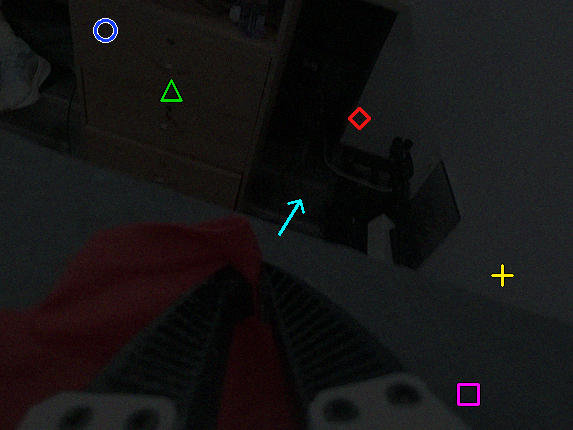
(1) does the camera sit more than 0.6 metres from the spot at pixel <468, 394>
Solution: no
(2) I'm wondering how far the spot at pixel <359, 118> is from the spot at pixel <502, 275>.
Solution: 0.784 metres
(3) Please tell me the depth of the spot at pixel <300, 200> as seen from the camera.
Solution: 1.445 metres
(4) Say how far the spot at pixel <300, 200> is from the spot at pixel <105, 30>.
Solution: 0.782 metres
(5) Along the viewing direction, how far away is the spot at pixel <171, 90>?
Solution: 1.074 metres
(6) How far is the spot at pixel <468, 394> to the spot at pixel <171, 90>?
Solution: 0.978 metres
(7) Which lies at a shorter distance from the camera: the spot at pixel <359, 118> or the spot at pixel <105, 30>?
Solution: the spot at pixel <105, 30>
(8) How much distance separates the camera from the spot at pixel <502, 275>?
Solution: 0.793 metres
